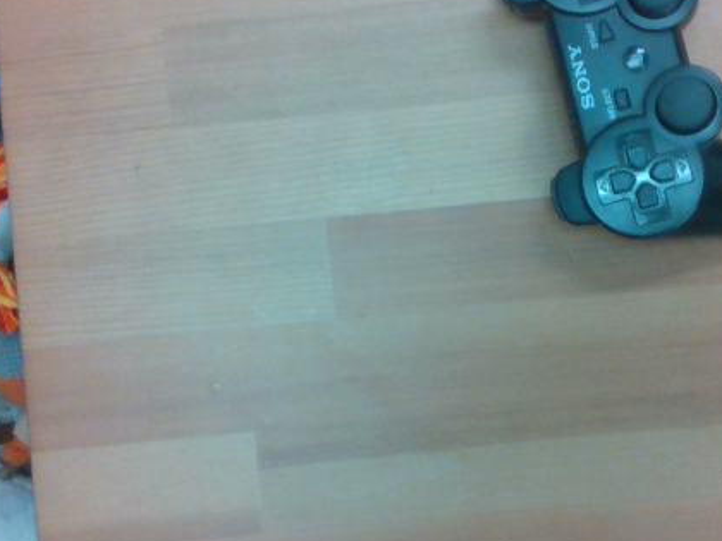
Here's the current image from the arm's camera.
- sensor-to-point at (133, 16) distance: 440 mm
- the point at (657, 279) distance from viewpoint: 417 mm
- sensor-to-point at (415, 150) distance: 428 mm
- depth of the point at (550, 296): 420 mm
